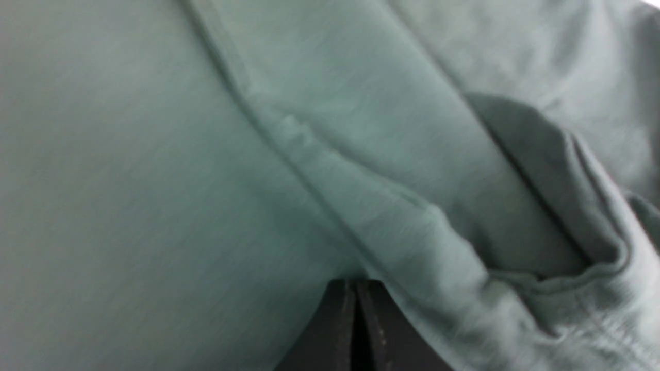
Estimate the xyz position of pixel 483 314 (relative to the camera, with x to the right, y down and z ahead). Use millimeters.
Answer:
(36, 31, 119)

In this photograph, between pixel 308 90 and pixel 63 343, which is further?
pixel 308 90

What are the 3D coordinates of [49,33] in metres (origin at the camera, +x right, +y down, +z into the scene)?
(-0.074, -0.041, 0.120)

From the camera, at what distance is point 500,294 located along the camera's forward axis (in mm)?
122

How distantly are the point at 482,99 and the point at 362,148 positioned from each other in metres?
0.04

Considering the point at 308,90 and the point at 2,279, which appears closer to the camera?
the point at 2,279

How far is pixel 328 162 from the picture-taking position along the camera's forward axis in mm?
123

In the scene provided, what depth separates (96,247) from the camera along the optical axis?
112 mm

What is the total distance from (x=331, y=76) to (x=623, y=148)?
9.5cm

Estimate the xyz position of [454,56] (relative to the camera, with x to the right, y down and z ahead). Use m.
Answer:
(0.035, -0.043, 0.145)

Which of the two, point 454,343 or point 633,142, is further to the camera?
point 633,142

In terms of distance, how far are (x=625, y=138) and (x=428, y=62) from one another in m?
0.07

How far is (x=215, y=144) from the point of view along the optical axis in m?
0.12

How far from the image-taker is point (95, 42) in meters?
0.12

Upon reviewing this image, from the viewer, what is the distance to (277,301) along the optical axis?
11.8cm

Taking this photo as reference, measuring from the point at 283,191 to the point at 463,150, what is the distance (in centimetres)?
5.3

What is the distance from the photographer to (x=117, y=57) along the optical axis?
0.12 m

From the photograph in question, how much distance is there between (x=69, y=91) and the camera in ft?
0.39

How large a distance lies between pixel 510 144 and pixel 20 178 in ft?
0.43

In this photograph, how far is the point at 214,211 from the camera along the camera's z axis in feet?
0.39

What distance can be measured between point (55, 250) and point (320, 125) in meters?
0.07
